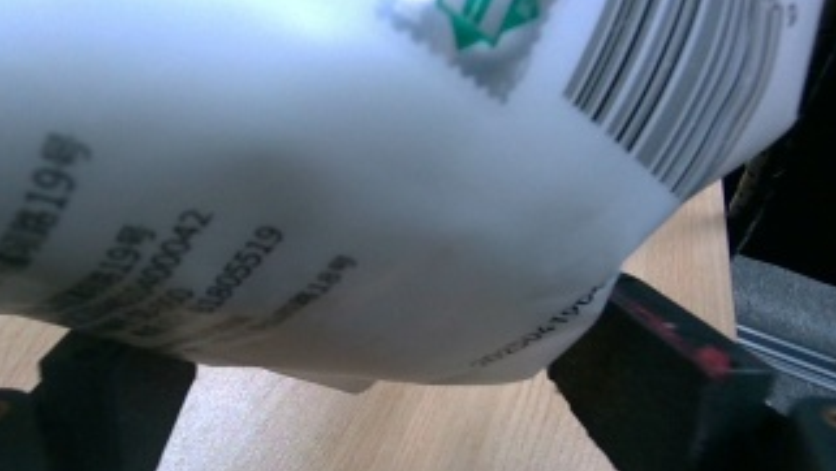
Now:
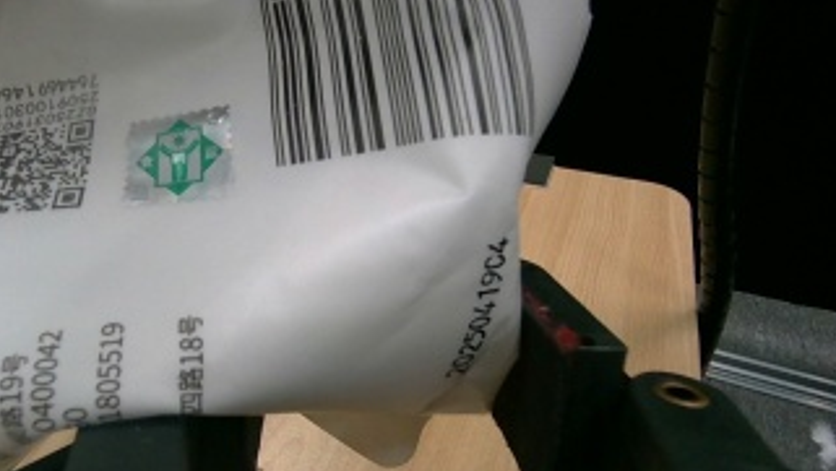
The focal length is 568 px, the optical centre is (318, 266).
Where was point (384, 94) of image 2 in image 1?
moved
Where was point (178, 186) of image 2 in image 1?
moved
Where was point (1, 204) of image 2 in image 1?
out of view
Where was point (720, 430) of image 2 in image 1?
on the gripper
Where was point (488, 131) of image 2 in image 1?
moved
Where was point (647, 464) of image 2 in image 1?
on the gripper
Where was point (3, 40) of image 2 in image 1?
out of view
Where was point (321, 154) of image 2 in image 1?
moved
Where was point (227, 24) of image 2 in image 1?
out of view
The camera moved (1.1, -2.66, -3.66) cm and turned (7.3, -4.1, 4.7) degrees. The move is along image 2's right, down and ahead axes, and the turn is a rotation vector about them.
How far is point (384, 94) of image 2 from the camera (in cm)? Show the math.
Same point in image 1: it moved, so can't triangulate
Estimated depth ≈ 6.6 cm
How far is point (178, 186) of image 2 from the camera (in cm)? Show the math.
Same point in image 1: it moved, so can't triangulate
Estimated depth ≈ 7.0 cm
